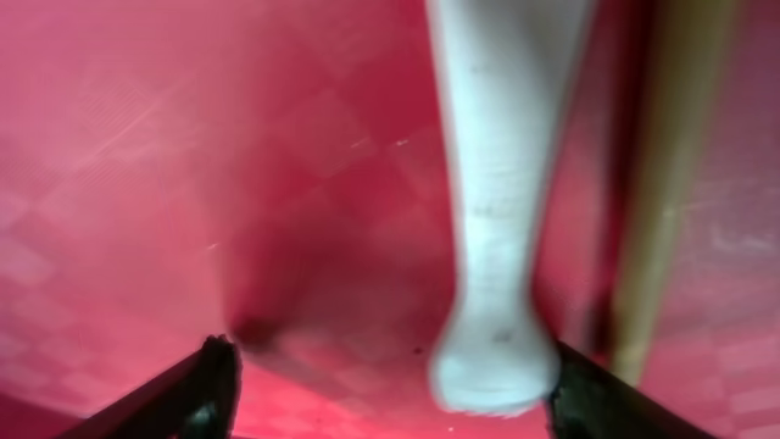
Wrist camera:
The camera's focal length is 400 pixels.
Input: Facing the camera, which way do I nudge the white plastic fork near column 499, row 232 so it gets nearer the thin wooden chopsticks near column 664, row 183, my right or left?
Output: left
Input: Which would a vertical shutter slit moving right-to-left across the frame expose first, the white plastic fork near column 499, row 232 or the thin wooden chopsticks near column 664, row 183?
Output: the thin wooden chopsticks
